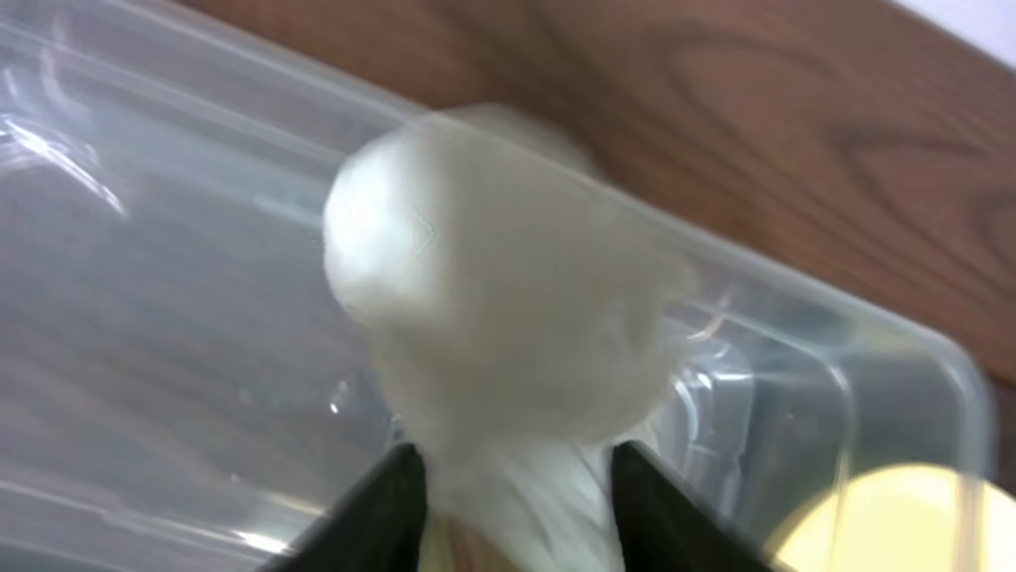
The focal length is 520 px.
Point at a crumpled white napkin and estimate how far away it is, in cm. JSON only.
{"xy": [508, 318], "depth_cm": 20.3}
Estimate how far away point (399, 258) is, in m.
0.197
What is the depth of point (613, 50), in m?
0.243
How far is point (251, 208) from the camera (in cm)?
19.4
